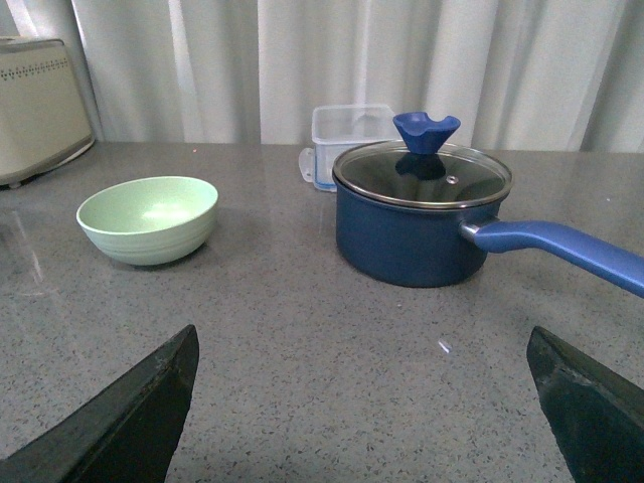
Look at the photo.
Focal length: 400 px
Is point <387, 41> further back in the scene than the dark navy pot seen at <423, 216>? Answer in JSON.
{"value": true}
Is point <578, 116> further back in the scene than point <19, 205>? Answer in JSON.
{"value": true}
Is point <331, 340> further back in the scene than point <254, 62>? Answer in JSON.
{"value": false}
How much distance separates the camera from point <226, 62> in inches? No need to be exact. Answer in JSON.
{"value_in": 28}
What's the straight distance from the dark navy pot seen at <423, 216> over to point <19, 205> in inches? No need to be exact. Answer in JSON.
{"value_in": 21}
